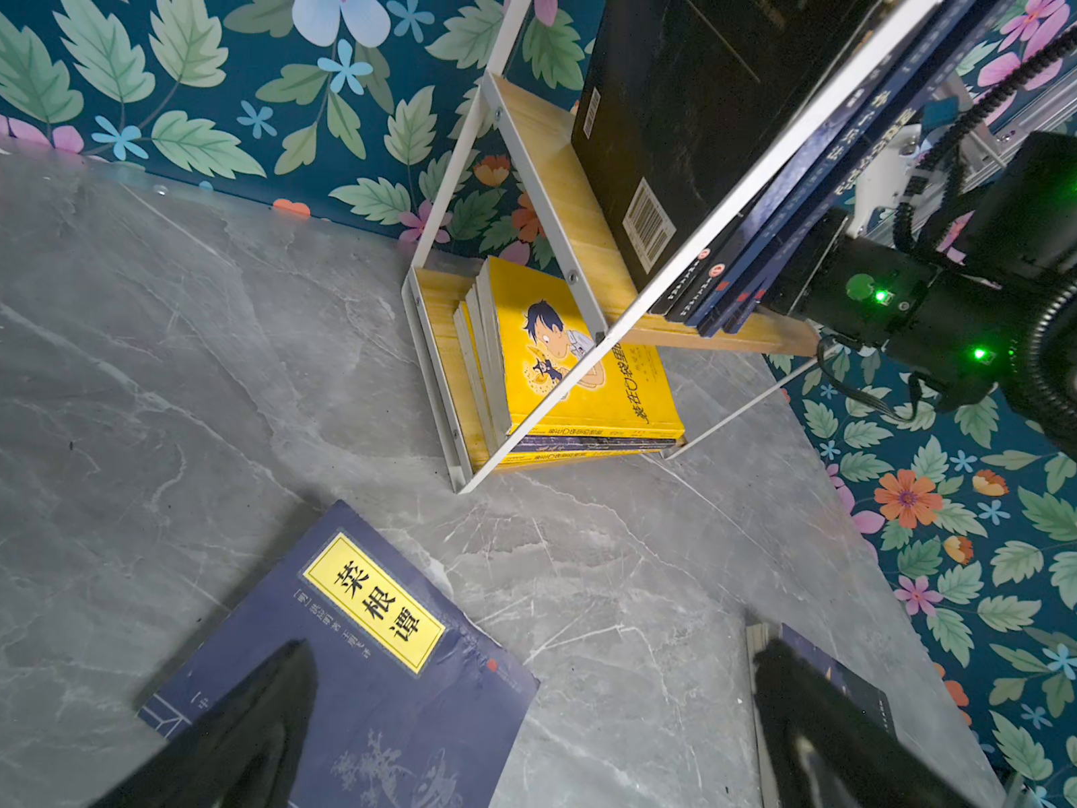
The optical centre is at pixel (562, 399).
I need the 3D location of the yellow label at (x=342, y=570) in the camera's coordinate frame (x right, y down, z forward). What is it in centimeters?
(-12.2, 9.4, 28.2)
